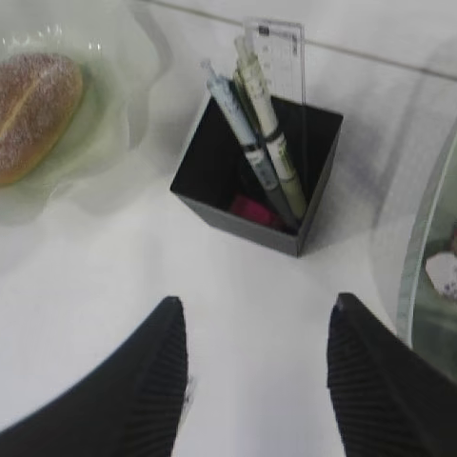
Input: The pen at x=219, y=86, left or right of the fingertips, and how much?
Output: left: 1.5 centimetres
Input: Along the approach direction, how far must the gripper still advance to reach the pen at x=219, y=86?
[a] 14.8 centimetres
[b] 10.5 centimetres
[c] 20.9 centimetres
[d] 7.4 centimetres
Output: [a] 14.8 centimetres
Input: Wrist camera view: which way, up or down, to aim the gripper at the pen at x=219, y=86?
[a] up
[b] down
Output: [a] up
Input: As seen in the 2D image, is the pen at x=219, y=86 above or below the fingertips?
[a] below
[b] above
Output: [b] above
